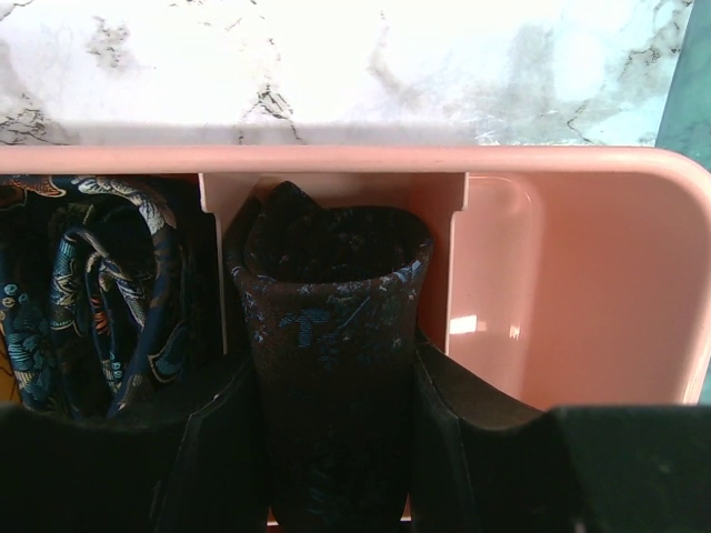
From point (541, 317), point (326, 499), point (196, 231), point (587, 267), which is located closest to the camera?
point (326, 499)

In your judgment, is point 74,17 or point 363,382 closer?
point 363,382

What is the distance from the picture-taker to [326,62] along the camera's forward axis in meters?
0.16

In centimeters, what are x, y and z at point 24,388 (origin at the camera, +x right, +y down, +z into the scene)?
(-9.4, 3.3, 12.1)

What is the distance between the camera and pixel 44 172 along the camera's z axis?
0.09m

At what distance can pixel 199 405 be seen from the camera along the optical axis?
7.5 cm

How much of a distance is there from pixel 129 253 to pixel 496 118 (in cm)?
13.7

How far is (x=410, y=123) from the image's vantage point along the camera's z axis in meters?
0.17

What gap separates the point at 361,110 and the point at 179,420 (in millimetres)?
130

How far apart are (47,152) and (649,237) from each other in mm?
148

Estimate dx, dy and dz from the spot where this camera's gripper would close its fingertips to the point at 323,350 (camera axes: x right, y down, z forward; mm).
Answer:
(-1, -3, -63)

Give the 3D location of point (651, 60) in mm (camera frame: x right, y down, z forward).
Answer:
(111, -80, 163)

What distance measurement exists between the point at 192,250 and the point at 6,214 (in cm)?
4.7

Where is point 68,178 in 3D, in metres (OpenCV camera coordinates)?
(-0.066, -0.021, 0.098)

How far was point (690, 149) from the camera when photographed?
0.18 meters

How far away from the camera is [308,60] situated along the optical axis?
15.7 centimetres

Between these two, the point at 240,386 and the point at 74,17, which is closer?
the point at 240,386

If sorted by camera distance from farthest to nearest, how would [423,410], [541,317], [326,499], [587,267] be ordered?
1. [541,317]
2. [587,267]
3. [326,499]
4. [423,410]

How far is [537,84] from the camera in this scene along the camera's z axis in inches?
6.43

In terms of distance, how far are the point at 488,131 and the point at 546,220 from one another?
0.139 ft

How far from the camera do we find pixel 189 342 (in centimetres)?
12.5

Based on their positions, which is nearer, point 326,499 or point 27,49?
point 326,499

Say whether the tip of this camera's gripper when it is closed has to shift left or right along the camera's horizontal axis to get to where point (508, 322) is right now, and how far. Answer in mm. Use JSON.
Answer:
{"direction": "right", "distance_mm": 74}

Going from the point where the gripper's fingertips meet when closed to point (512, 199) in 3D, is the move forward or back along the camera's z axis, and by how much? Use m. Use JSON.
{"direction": "forward", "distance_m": 0.027}

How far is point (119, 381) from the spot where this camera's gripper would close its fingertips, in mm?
79

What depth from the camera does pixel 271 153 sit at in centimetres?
9.0

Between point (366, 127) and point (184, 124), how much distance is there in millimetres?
68
